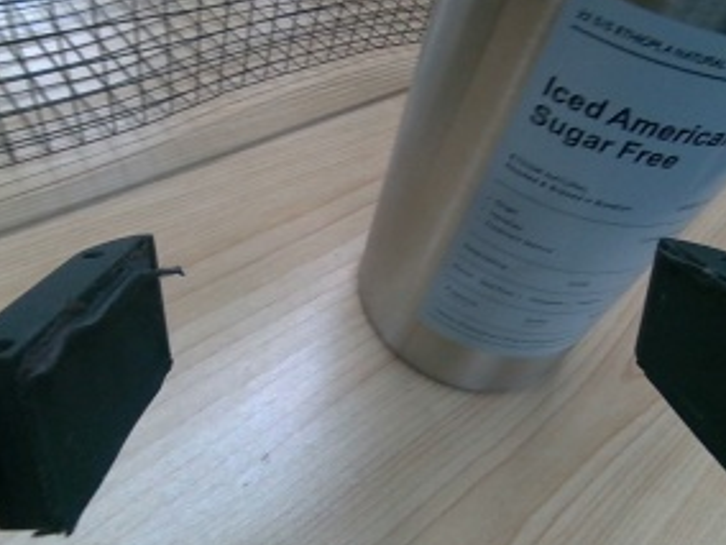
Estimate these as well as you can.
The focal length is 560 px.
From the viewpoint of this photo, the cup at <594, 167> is 0.12 m away.
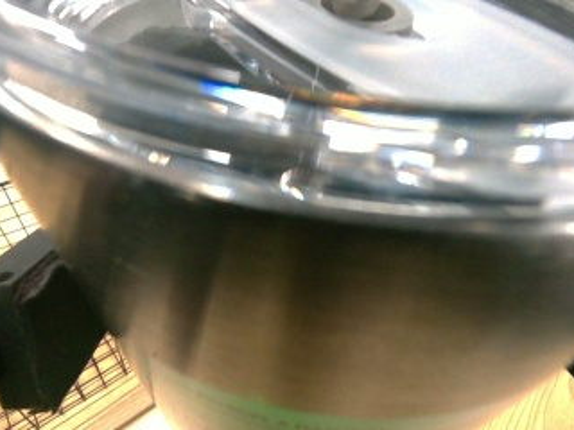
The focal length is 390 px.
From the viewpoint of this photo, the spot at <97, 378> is 0.25 m away.
